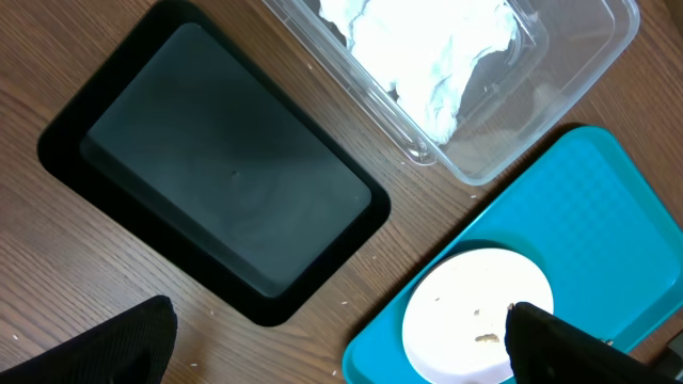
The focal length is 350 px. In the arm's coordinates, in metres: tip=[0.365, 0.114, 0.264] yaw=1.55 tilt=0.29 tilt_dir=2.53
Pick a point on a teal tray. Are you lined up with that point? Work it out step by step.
Teal tray: at (580, 217)
Where the gripper would land: (300, 169)
Error right in the image ≈ 0.333 m
Error up in the image ≈ -0.061 m
Image right, in the arm's axes = (cos(yaw), sin(yaw)) = (cos(1.55), sin(1.55)) = (0.021, 1.000)
Image up, in the arm's axes = (-sin(yaw), cos(yaw)) = (-1.000, 0.021)
Move = error right × image right + error up × image up = 0.333 × (0.021, 1.000) + (-0.061) × (-1.000, 0.021) = (0.068, 0.332) m
New position = tip + move = (0.365, 0.114) + (0.068, 0.332) = (0.433, 0.446) m
Distance to move = √(0.068² + 0.332²) = 0.339 m
Lined up (within 0.02 m)? 0.339 ≥ 0.02, so no
